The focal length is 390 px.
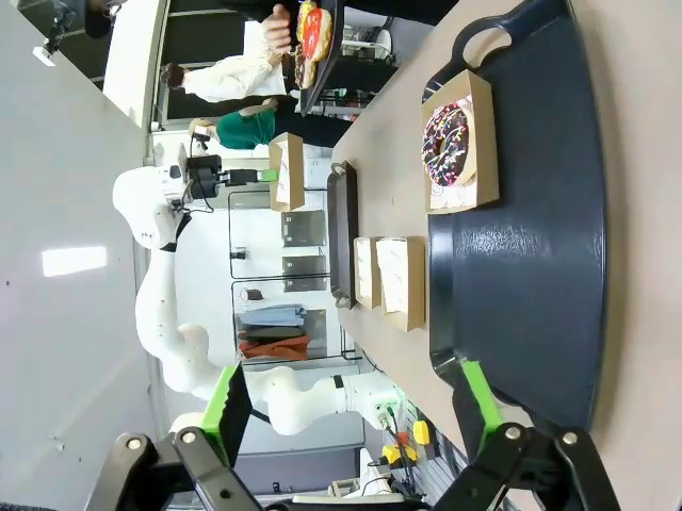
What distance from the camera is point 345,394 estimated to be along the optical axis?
1.097m

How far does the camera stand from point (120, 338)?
3.344 m

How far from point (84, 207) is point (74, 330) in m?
1.029

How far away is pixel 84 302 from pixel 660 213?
341.1 cm

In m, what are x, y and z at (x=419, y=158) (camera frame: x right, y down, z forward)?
(0.111, -0.162, 0.564)

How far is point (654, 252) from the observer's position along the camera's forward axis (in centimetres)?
19.6

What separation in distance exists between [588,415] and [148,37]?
5.114m

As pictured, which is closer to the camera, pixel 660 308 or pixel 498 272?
pixel 660 308

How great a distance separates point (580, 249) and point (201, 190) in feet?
2.332

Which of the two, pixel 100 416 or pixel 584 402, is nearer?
pixel 584 402

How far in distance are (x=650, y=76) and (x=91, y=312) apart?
3525mm

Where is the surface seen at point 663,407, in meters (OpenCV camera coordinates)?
(0.210, 0.095, 0.181)

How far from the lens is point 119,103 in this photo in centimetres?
371.2

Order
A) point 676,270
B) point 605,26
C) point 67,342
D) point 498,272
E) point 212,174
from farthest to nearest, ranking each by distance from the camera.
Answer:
point 67,342 > point 212,174 > point 498,272 > point 605,26 > point 676,270

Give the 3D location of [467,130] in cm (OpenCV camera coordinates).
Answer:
(12.1, -13.4, 35.9)

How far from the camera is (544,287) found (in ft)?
1.012

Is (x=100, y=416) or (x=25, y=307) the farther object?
(x=100, y=416)

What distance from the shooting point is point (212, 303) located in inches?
174.12

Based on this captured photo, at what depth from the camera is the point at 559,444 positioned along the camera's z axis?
0.087 metres

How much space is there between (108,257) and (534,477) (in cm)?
387.9

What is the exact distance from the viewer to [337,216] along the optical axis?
116.6 centimetres

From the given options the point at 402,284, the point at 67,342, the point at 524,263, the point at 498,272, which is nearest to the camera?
the point at 524,263

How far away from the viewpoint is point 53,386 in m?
2.020
